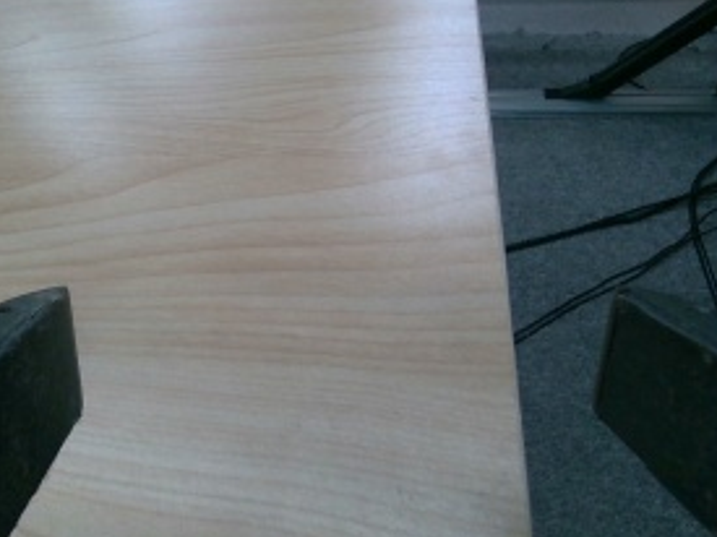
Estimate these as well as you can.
Question: More than 50 centimetres between the camera and the spot at x=684, y=181? Reply YES or NO.
Answer: YES

Question: Find the distance between the spot at x=611, y=142 and the camera. Roughly is fine. Spell it out.
Answer: One hundred thirty-two centimetres

Question: So which is further, the spot at x=87, y=376 or the spot at x=439, y=92?
Answer: The spot at x=439, y=92

Question: In this picture, how far from the camera is the spot at x=663, y=35? Roughly is fine. Spell it out.
Answer: One hundred twenty-seven centimetres

Question: What depth does the camera see the spot at x=134, y=238 at? Roughly is fine. Spell it out.
Answer: Eighteen centimetres

Question: From where this photo was taken, how far away is the spot at x=705, y=56? Roughly is fine. Spell it out.
Answer: One hundred forty-seven centimetres

Question: Let me check the distance from the spot at x=684, y=181 to the spot at x=611, y=142. Roughly is fine. Spell it out.
Answer: Seventeen centimetres

